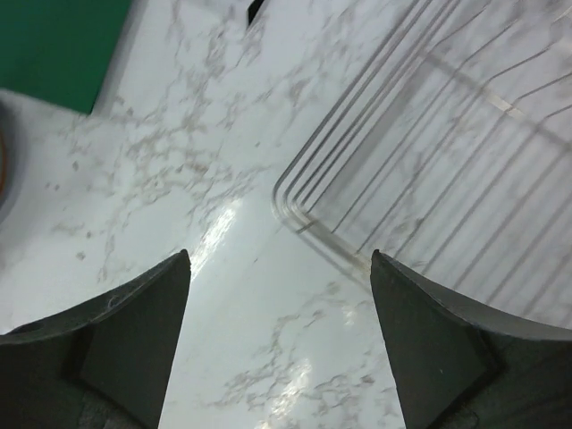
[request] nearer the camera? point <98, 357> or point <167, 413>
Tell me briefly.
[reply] Point <98, 357>.
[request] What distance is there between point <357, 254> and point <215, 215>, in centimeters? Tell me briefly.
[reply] Close to 15.5 cm.
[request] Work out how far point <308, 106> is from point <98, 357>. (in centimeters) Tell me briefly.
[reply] My estimate is 33.6 cm.
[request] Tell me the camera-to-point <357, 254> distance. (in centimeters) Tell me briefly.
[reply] Estimated at 35.4 cm.
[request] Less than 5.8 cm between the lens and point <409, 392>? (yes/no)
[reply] no
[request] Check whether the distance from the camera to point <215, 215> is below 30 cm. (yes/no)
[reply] no
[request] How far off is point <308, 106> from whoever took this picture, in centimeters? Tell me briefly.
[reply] 37.2 cm, roughly.
